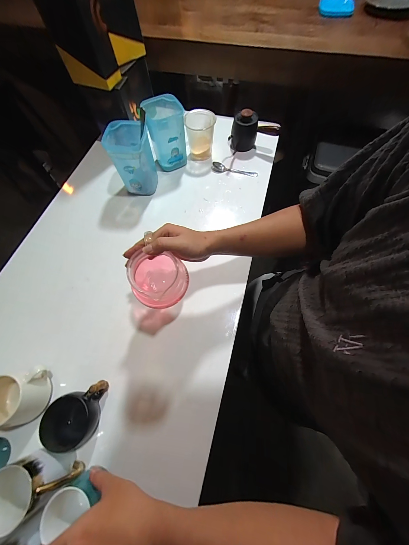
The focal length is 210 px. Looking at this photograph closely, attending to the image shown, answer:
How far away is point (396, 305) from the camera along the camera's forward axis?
173mm

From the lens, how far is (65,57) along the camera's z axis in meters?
0.486

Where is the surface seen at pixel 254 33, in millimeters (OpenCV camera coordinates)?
(145, -694, 598)

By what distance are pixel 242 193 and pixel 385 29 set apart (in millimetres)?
574

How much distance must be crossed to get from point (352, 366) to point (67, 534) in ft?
1.233

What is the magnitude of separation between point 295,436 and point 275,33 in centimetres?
106.5

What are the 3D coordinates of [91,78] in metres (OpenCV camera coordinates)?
(-0.283, -0.483, 0.513)

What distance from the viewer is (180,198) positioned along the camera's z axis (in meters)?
0.584

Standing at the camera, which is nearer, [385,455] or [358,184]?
[385,455]

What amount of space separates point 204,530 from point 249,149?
837mm

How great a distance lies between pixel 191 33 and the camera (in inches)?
23.58

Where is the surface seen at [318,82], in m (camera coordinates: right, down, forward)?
(0.357, -0.596, 0.645)

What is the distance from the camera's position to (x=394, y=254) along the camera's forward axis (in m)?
0.185

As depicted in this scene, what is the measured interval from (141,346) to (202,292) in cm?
17.5

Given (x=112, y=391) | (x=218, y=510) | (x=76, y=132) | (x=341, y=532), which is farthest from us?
(x=76, y=132)

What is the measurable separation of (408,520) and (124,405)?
0.393 m

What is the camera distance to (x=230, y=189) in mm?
602

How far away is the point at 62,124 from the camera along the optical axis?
55.92 inches

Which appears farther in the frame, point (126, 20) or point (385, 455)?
point (126, 20)

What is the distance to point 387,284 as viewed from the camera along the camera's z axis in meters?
0.188

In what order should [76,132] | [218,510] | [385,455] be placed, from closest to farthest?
[385,455] < [218,510] < [76,132]

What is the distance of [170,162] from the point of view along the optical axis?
0.603 metres

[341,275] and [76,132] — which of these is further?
[76,132]
